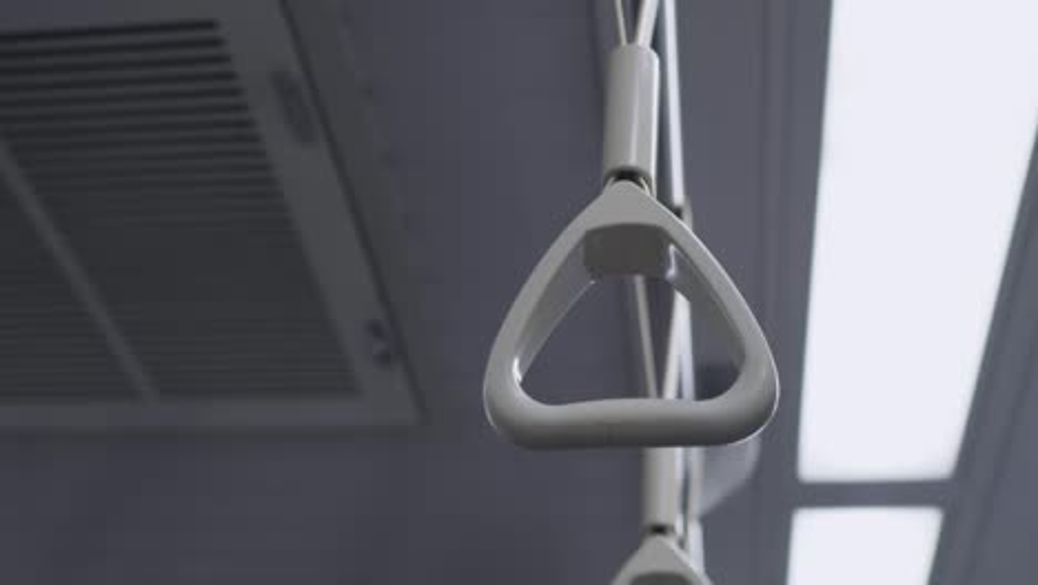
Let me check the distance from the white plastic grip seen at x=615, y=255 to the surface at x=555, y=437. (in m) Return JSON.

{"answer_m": 0.112}

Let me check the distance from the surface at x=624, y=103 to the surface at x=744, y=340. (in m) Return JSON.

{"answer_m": 0.163}

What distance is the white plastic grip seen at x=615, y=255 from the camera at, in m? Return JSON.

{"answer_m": 0.905}

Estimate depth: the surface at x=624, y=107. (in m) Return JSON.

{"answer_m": 0.956}

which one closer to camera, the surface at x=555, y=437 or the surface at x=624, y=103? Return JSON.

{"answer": "surface at x=555, y=437"}

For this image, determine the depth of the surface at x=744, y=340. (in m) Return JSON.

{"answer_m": 0.854}

